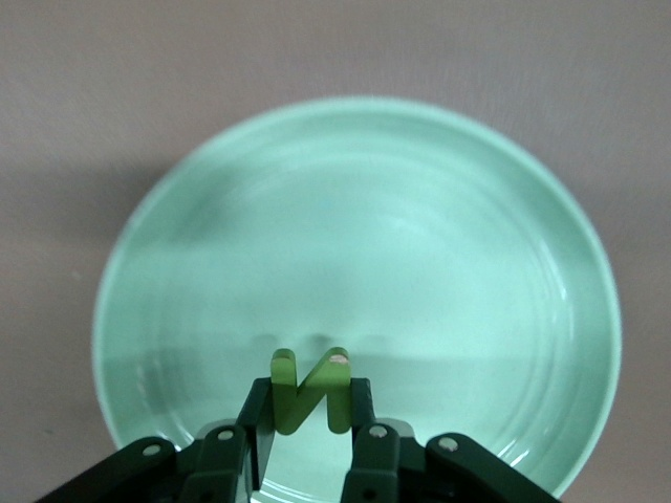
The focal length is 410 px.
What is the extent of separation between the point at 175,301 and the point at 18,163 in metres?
0.085

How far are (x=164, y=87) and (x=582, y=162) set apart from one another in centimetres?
16.9

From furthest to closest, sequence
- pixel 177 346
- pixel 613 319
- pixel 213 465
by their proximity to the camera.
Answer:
1. pixel 177 346
2. pixel 613 319
3. pixel 213 465

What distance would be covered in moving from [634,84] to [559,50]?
3.3 cm

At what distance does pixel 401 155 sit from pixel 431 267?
0.155 feet

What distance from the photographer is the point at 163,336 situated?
0.542ft

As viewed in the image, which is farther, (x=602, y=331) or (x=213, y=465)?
(x=602, y=331)

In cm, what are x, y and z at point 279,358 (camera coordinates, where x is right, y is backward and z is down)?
(-2.1, -14.7, 3.8)

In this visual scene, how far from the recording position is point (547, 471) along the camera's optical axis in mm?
166

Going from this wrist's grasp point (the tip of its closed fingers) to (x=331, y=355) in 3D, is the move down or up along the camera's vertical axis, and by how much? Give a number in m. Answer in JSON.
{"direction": "up", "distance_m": 0.021}

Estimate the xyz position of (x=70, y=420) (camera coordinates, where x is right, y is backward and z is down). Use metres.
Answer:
(-0.124, -0.186, 0.078)

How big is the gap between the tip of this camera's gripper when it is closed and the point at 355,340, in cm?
3.1

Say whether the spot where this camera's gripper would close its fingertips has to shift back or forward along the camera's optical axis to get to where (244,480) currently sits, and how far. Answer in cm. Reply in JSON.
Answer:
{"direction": "back", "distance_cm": 6.2}

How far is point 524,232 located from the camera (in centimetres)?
15.8

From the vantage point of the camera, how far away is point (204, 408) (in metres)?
0.176

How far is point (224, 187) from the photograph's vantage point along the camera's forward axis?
152 mm

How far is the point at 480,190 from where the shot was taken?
155 mm

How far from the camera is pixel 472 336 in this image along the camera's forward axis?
0.567 feet

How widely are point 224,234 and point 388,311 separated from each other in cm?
7.4

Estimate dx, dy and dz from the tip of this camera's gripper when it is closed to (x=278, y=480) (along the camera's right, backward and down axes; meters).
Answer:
(-0.016, -0.020, 0.044)

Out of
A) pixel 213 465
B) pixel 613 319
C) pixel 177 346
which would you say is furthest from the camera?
pixel 177 346

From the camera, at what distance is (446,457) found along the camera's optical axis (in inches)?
4.05

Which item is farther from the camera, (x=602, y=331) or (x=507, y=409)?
(x=507, y=409)

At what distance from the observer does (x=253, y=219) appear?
0.161 metres

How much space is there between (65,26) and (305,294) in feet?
0.453

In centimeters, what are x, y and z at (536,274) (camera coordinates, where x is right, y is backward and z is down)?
(8.0, -16.2, 0.8)
